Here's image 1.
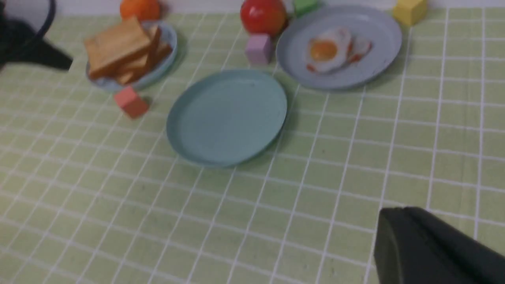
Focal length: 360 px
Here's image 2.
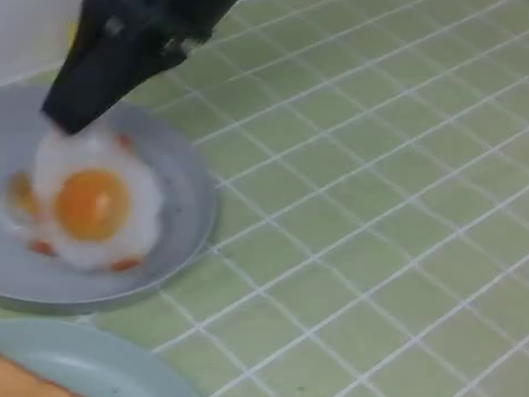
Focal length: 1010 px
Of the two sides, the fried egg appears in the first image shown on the right.
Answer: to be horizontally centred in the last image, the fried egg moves right.
